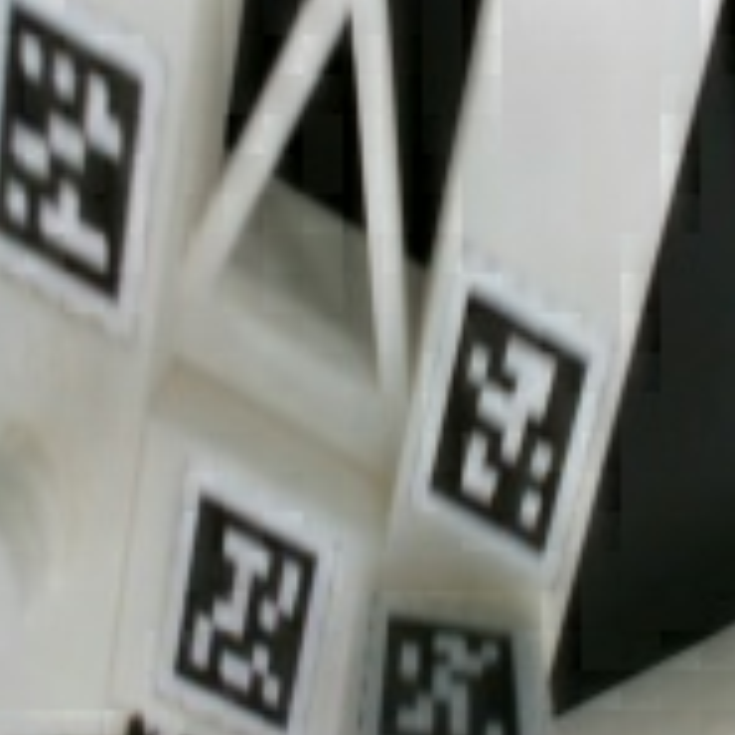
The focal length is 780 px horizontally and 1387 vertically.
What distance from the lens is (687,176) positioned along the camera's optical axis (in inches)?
8.15

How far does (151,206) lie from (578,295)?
0.067 m

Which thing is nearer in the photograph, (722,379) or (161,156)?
(161,156)

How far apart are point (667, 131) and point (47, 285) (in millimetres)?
97

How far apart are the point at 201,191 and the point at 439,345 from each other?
4.5cm

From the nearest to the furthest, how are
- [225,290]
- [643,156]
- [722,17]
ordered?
[643,156] < [225,290] < [722,17]

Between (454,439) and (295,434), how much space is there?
29mm

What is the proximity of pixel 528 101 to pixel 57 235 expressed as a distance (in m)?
0.074

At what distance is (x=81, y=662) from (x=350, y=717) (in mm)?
54

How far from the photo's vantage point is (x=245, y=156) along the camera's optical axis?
0.130m

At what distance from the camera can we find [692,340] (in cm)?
21.5

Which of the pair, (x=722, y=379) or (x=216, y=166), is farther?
(x=722, y=379)

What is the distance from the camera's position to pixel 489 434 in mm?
126

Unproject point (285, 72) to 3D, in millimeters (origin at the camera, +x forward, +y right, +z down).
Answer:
(127, -13, -27)

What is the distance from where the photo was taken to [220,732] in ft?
0.457

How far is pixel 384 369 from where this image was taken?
0.440ft

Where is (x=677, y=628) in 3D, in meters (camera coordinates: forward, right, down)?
(0.231, 0.094, 0.045)

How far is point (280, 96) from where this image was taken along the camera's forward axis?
0.417 ft

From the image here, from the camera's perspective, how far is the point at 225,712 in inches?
5.46

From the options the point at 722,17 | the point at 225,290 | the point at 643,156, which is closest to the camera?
the point at 643,156

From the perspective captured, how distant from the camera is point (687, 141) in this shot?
205mm

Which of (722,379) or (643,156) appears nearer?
(643,156)

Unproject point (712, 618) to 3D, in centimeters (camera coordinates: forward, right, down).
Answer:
(23.0, 10.4, 4.3)
